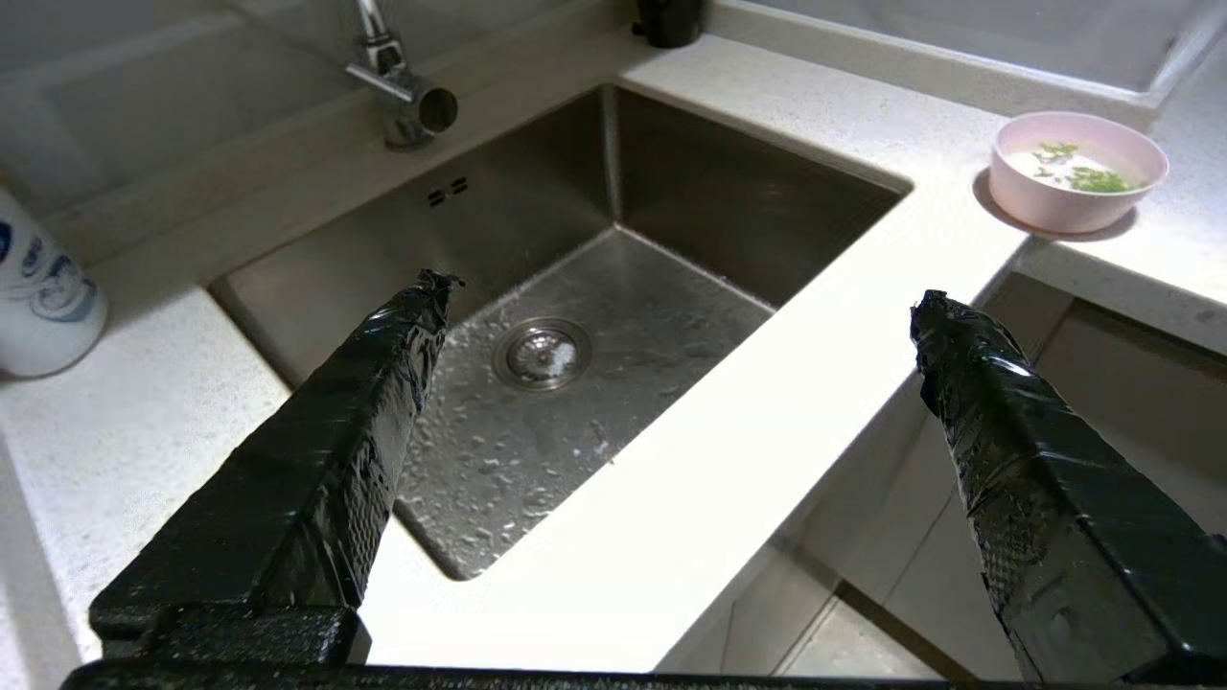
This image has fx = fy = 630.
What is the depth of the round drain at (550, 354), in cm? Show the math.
Physical size ≈ 11.2 cm
Endpoints: (494, 354), (590, 354)
Size in pixels = 590 - 494 = 96 px
Depth = focal length · physical size / size in pixels = 630 · 11.2 / 96 = 73.5 cm
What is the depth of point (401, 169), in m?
0.638
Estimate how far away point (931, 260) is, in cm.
46.9
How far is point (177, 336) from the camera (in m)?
0.473
